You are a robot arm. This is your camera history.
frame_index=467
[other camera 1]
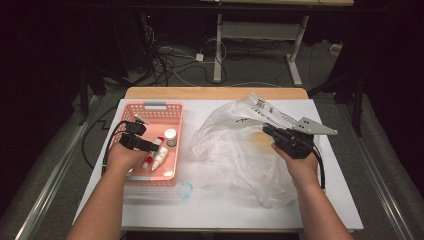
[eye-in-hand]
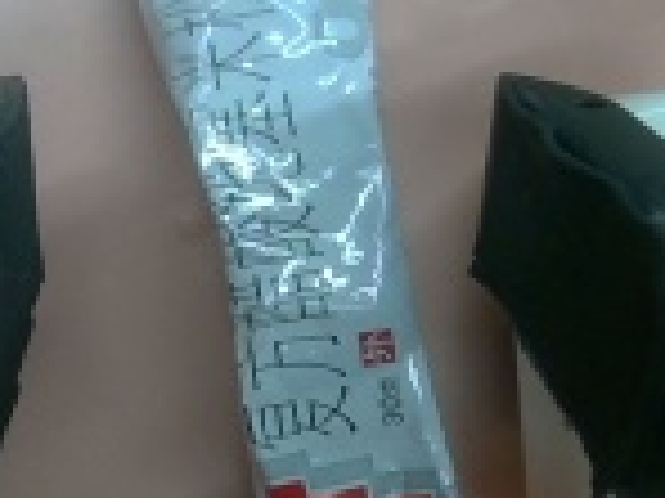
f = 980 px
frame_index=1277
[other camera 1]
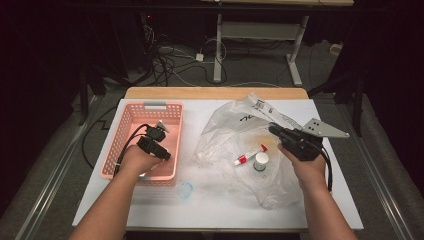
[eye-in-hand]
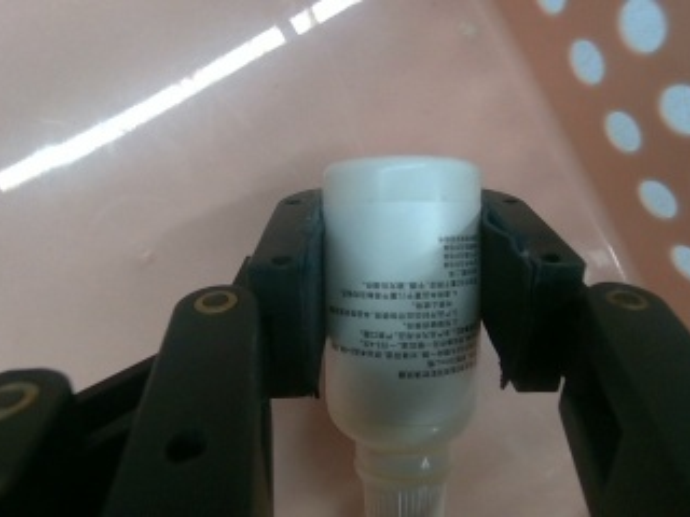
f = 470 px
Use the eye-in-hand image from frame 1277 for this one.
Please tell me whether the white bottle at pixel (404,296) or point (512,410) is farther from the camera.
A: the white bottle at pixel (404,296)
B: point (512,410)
B
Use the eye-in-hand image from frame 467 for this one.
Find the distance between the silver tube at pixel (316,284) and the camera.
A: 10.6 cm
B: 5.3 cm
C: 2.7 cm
A
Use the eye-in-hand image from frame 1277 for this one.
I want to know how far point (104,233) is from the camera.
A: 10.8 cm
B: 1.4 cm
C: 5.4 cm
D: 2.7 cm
A
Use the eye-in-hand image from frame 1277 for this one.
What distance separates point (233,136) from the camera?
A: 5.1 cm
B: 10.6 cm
B
